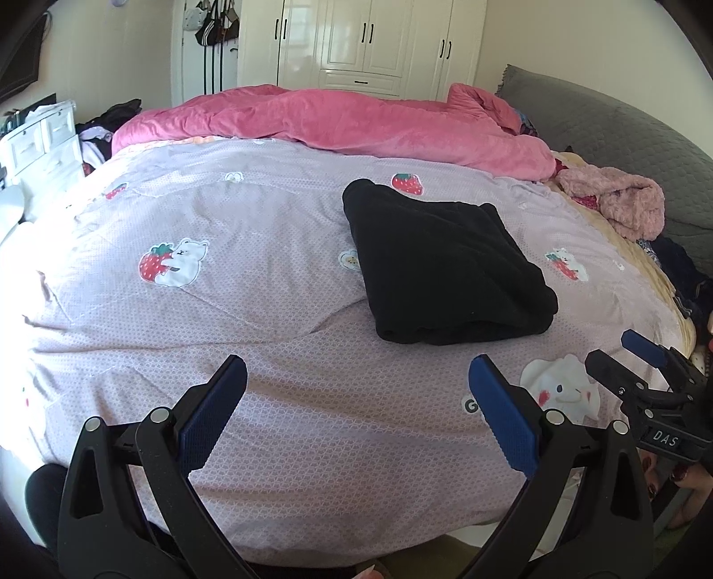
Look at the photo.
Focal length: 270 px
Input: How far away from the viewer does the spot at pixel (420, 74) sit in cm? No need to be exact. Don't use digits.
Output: two hundred eight centimetres
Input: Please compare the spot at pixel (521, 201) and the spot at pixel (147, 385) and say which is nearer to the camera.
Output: the spot at pixel (147, 385)
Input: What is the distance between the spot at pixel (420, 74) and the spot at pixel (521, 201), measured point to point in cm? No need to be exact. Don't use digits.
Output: two hundred forty-seven centimetres
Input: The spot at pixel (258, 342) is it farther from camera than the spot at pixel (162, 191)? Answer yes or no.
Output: no
